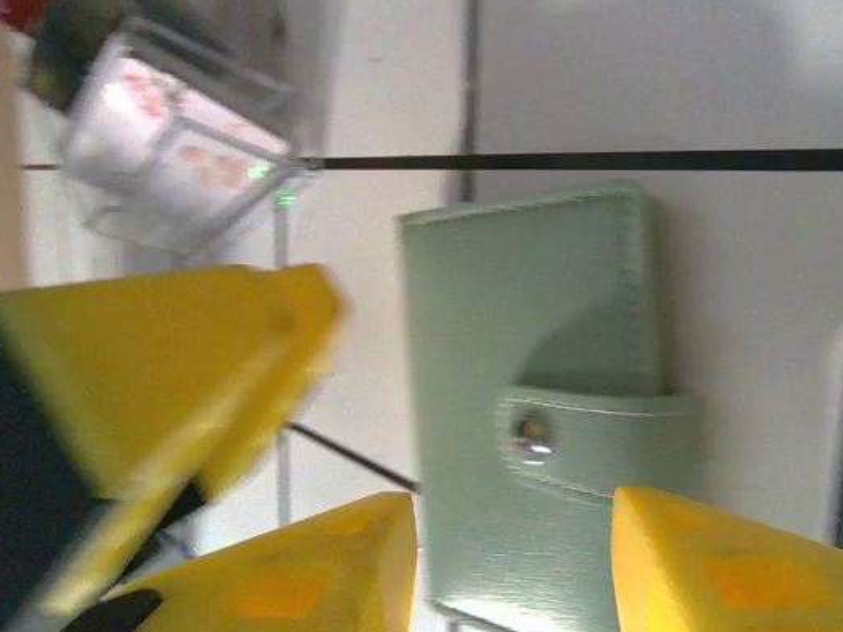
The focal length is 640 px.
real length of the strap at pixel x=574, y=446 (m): 0.04
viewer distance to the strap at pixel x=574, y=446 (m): 0.13
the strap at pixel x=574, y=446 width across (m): 0.02
